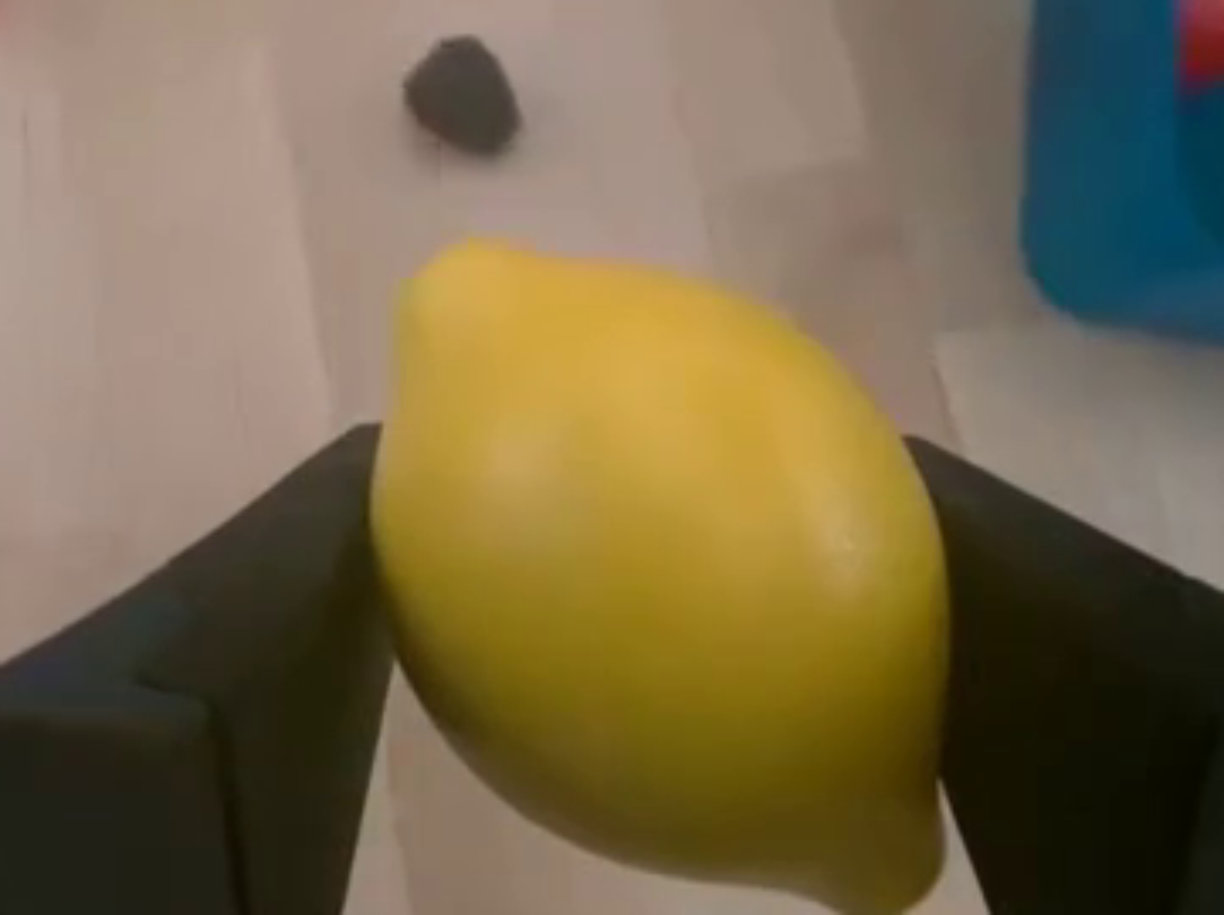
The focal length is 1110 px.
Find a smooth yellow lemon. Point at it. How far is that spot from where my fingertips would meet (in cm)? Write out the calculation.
Where the fingertips would meet: at (652, 502), depth ≈ 10.9 cm
Smooth yellow lemon: at (659, 540), depth ≈ 7.4 cm
Forward = object depth − fingertip depth = 7.4 − 10.9 = -3.5 cm
Right of the fingertips ≈ -0.3 cm
Down from the fingertips ≈ -0.3 cm
Total distance = √(forward² + right² + down²) = √((-3.5)² + (-0.3)² + (-0.3)²) = 3.5 cm
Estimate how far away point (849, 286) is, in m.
0.266
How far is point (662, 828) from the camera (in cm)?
7.9
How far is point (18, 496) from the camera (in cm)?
23.4
